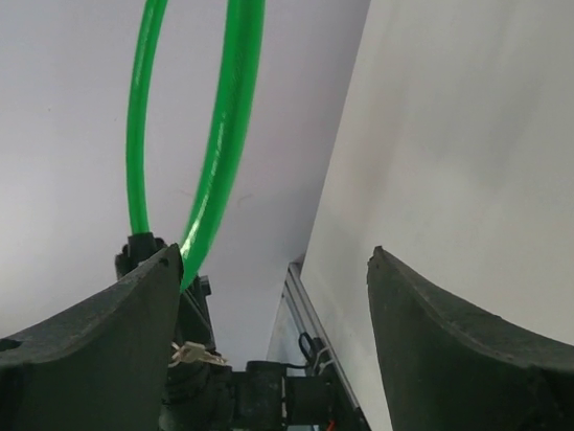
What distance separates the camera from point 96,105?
0.701 meters

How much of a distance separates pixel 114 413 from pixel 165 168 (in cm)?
71.5

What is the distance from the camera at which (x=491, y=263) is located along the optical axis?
1.223 feet

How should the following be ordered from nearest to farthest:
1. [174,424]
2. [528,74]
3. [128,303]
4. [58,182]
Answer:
[128,303], [528,74], [174,424], [58,182]

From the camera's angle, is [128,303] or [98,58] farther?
[98,58]

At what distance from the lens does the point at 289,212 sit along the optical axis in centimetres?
85.0

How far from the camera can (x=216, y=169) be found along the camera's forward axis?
156 mm

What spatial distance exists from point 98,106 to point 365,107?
415 millimetres

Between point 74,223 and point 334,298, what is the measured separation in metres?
0.463

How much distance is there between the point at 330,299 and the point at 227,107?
568 millimetres

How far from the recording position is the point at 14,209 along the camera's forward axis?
0.742m

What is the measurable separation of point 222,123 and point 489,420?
115mm

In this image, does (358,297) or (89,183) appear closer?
(358,297)

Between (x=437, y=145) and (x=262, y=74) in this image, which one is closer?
(x=437, y=145)

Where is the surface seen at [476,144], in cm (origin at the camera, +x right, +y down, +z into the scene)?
(17.1, -6.4, 40.7)

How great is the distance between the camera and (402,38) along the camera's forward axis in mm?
561

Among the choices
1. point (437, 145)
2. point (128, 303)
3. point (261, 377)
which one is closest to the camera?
point (128, 303)

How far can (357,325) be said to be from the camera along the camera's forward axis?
59.5 cm

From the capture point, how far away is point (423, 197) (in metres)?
0.479

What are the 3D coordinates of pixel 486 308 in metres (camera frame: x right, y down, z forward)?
(0.164, 0.076, 0.373)

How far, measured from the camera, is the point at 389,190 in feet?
1.813

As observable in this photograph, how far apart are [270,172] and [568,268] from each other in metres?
0.561

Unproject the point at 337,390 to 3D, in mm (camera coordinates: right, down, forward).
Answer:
(66, 234, 607)
